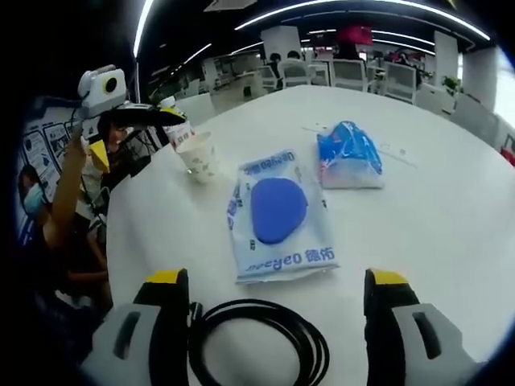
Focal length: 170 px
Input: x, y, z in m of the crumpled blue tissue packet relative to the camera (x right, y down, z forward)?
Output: (0.100, -0.056, 0.214)
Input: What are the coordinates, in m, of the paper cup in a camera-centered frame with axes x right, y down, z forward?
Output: (-0.129, -0.065, 0.262)
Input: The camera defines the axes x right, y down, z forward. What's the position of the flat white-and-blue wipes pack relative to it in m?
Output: (0.003, 0.022, 0.213)
